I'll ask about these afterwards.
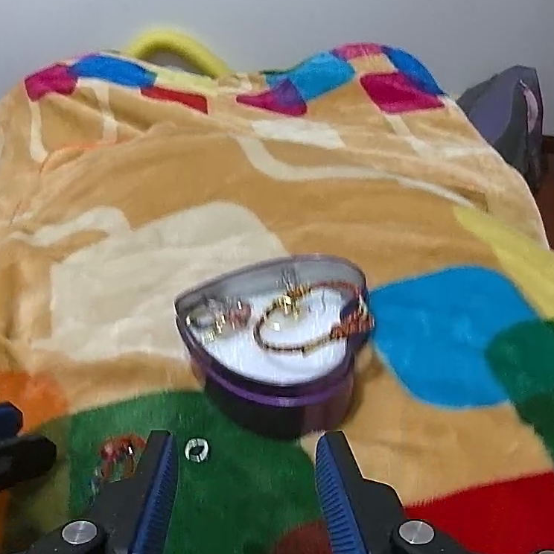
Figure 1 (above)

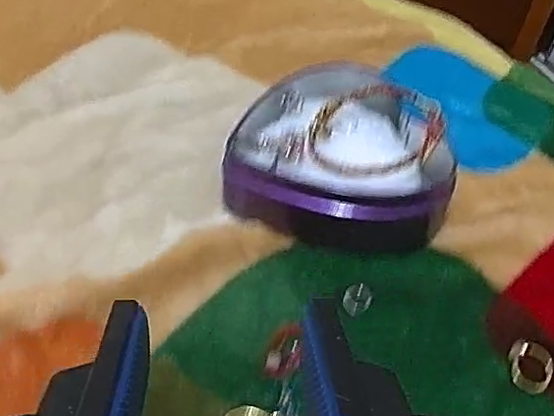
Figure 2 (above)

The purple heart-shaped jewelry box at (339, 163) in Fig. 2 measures 9.8 centimetres across.
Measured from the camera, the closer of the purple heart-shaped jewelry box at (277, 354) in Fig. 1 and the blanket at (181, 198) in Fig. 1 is the purple heart-shaped jewelry box.
